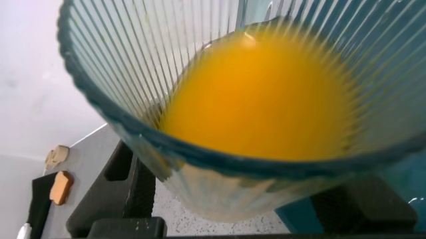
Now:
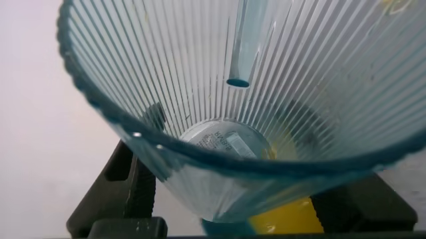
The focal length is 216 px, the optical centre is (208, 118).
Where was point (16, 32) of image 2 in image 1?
out of view
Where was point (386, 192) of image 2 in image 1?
on the gripper
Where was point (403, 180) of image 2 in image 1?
out of view
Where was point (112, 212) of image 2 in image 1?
on the gripper
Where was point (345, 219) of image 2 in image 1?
on the gripper
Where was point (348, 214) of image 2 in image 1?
on the gripper
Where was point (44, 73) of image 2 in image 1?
out of view
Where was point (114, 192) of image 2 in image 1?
on the gripper
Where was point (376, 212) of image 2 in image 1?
on the gripper
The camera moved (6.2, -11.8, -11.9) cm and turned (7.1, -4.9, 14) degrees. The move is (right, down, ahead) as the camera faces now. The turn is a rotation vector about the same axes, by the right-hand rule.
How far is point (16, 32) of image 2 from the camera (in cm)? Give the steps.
Same point in image 1: out of view, so can't triangulate
Depth ~ 44.8 cm
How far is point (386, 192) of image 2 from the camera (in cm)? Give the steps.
Same point in image 1: it moves with the camera, so can't triangulate
Depth ~ 7.1 cm
